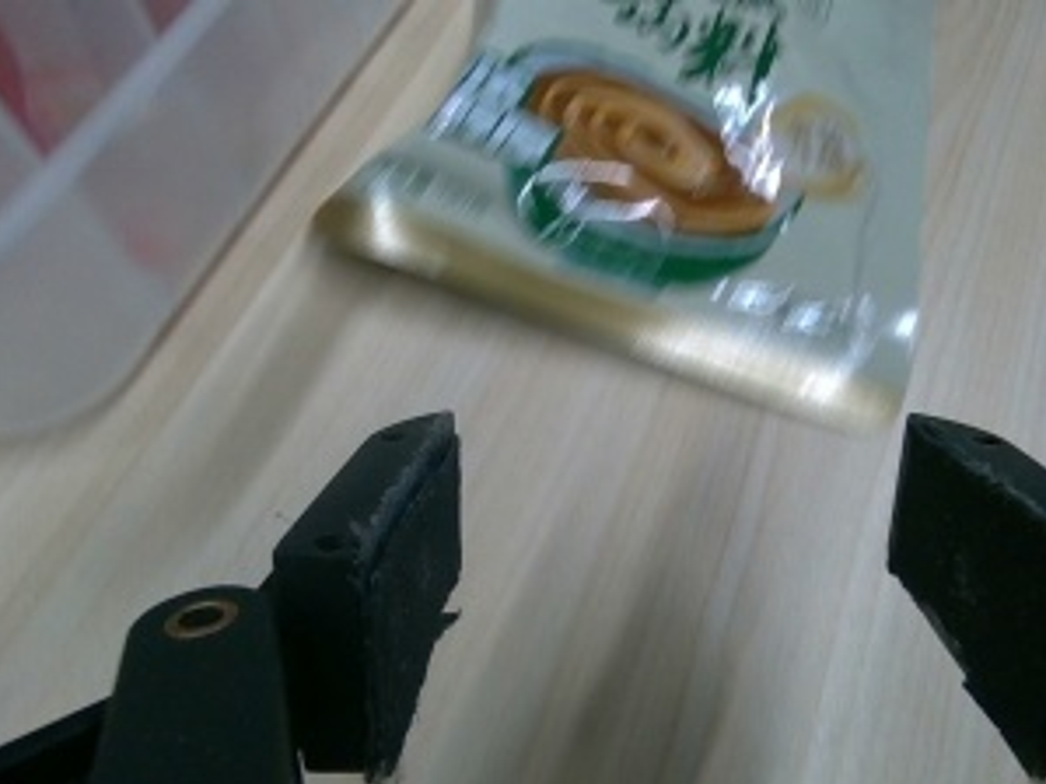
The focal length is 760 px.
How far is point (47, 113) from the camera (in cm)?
11.7
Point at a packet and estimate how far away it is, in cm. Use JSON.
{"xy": [652, 183], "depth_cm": 17.4}
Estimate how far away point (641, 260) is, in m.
0.165
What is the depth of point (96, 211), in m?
0.107
